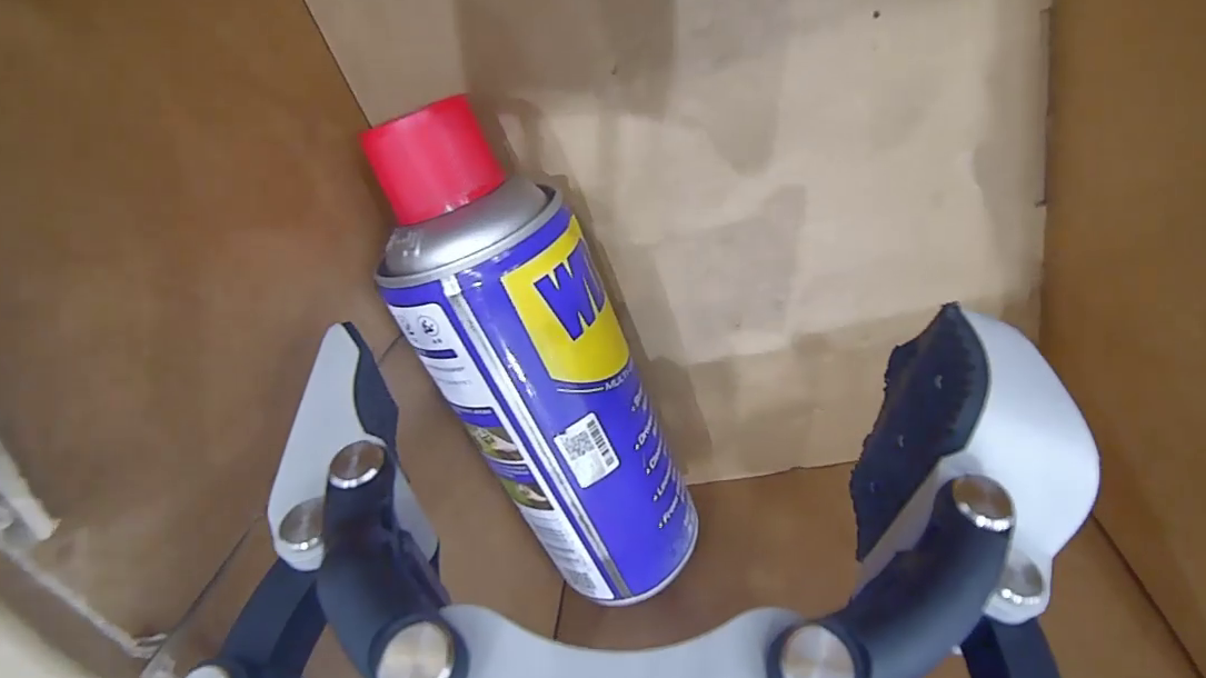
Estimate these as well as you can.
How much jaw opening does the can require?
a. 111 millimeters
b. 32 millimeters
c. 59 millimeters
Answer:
c. 59 millimeters
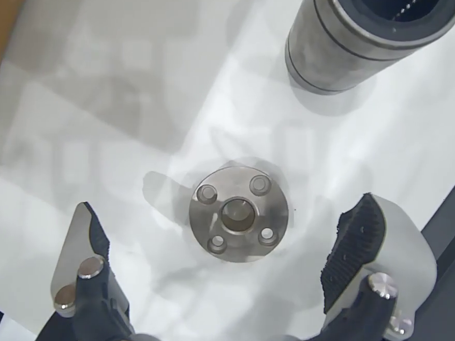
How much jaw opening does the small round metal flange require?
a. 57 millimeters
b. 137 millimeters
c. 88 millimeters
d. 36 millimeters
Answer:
a. 57 millimeters
